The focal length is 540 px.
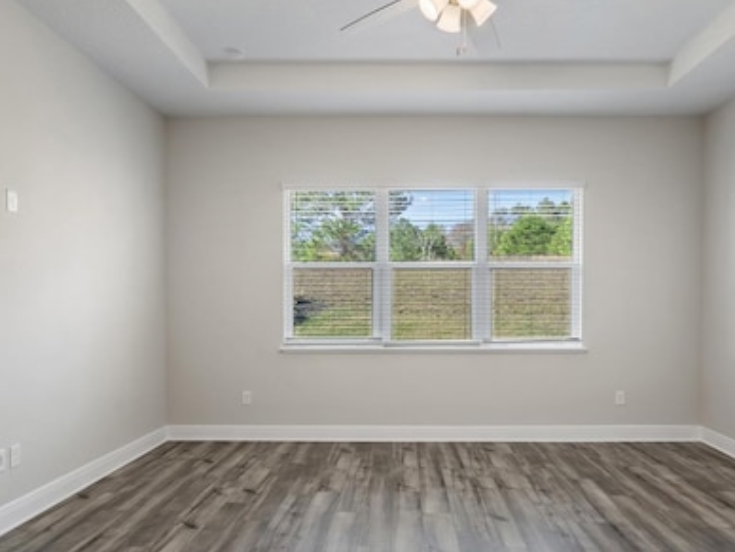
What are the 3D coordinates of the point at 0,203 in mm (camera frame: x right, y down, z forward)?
(-1860, -356, 3073)

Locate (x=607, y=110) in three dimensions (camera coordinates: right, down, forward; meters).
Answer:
(2.01, -1.37, 4.39)

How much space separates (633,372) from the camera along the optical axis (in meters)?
4.41

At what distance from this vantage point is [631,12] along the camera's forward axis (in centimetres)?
325

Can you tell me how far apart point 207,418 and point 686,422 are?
13.6 ft

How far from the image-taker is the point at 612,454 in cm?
400

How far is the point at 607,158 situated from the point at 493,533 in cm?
332

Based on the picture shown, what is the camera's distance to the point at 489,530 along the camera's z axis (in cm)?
270

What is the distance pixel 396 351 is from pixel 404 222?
3.70 ft

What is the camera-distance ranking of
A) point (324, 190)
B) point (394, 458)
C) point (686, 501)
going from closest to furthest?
point (686, 501) < point (394, 458) < point (324, 190)

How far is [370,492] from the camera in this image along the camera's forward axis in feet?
11.0

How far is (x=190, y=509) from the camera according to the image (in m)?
3.17

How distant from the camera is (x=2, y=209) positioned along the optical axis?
10.1ft

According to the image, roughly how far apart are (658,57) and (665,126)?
34.2 inches

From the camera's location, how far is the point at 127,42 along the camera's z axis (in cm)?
358

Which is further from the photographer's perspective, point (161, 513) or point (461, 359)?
point (461, 359)

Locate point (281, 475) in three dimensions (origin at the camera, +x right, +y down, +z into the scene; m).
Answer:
(-0.57, 1.38, 3.74)

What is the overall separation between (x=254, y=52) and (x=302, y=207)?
1.31 metres

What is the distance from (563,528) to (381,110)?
341 cm

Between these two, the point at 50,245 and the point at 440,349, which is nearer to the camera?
the point at 50,245

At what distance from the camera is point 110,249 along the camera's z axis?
4.10 meters

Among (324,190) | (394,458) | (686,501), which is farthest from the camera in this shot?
(324,190)
